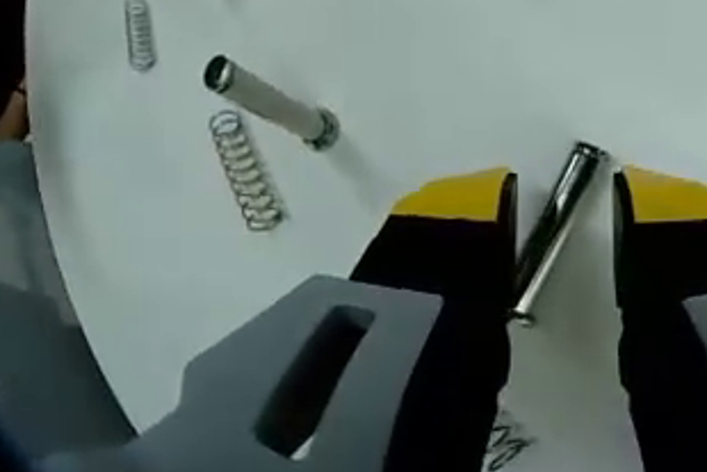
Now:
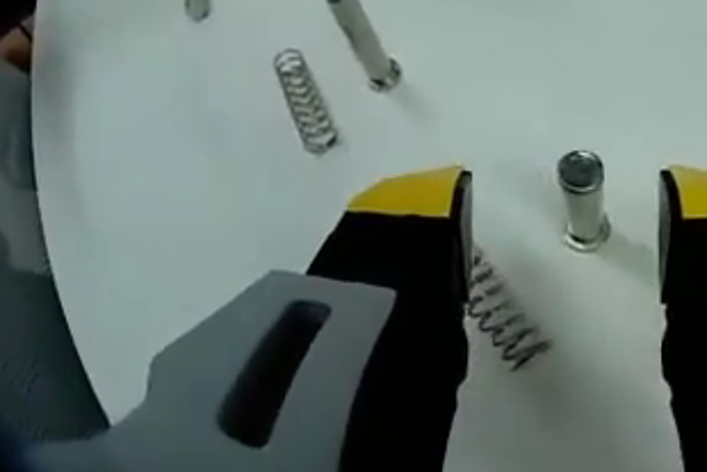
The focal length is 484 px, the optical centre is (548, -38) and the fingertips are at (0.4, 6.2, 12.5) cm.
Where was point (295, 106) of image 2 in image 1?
[236, 174]
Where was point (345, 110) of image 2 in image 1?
[285, 174]
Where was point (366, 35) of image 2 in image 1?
[281, 108]
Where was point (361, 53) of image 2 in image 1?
[284, 123]
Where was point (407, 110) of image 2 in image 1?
[346, 169]
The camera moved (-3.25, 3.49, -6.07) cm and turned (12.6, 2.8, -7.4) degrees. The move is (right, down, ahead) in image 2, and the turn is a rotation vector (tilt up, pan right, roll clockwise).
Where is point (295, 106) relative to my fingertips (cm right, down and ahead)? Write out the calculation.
Same point in image 1: (236, 174)
Lens distortion: too large to triangulate
Estimated depth ≈ 18.8 cm
Right of the camera ≈ -11.3 cm
Down from the camera ≈ 6.4 cm
From the fingertips = (right, down, depth) - fingertips = (-11.3, 6.4, 18.8) - (0.4, 6.2, 12.5) = (-11.7, 0.2, 6.3) cm
Would the fingertips close on that exact spot? no
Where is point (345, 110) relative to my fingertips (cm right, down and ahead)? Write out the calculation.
Same point in image 1: (285, 174)
Lens distortion: too large to triangulate
Estimated depth ≈ 19.1 cm
Right of the camera ≈ -8.9 cm
Down from the camera ≈ 6.5 cm
From the fingertips = (right, down, depth) - fingertips = (-8.9, 6.5, 19.1) - (0.4, 6.2, 12.5) = (-9.3, 0.3, 6.6) cm
Would the fingertips close on that exact spot? no
